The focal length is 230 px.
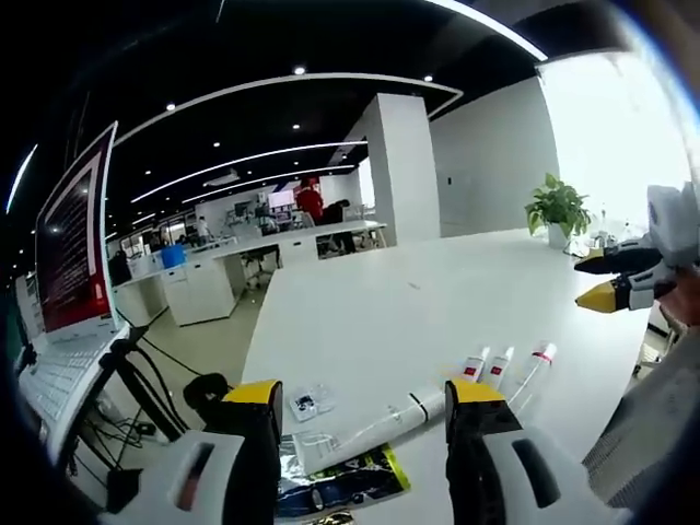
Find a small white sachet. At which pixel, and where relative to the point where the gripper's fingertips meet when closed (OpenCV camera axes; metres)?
[306, 403], offset (-0.075, 0.130, 0.165)

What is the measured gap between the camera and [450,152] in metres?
3.041

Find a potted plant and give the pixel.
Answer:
[558,208]

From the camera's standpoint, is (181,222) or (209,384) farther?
(181,222)

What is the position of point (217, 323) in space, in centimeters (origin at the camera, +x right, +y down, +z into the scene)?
(-164.8, 53.4, 224.7)

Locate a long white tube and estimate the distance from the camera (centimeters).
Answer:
(382,427), 21.7 centimeters

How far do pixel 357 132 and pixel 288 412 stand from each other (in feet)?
15.986

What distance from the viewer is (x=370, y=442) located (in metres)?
0.205

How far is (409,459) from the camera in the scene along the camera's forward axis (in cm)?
18.7

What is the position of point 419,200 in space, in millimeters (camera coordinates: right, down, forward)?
(765, -990, 2833)

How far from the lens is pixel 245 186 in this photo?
4.640 metres

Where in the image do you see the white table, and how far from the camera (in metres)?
(438, 284), 0.648 metres

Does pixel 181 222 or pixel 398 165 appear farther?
pixel 181 222

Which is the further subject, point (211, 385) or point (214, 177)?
point (214, 177)

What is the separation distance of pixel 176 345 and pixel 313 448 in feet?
8.211

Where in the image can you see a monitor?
[74, 235]

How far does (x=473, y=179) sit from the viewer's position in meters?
2.763

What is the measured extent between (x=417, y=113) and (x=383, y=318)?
309.3 cm

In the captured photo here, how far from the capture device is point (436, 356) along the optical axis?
35.4 cm

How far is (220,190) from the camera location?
4.454 meters

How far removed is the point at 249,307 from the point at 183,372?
50.71 inches

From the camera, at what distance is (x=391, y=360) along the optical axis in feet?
1.199
